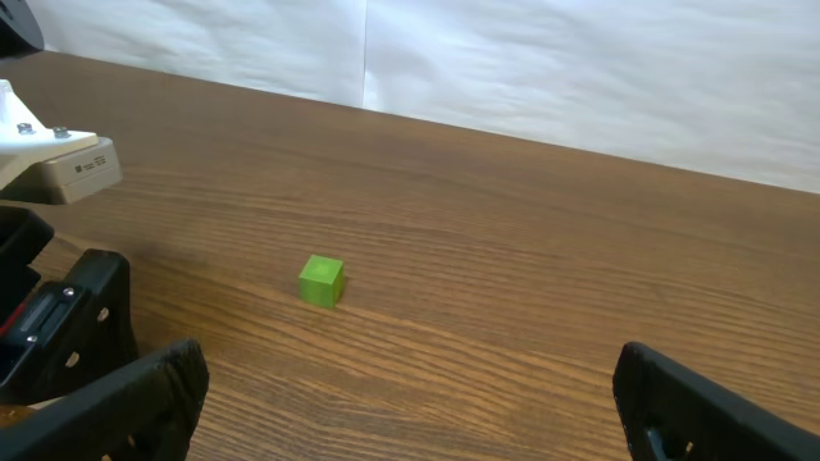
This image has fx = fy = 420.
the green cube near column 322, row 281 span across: 3.6 cm
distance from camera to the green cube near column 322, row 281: 31.5 cm
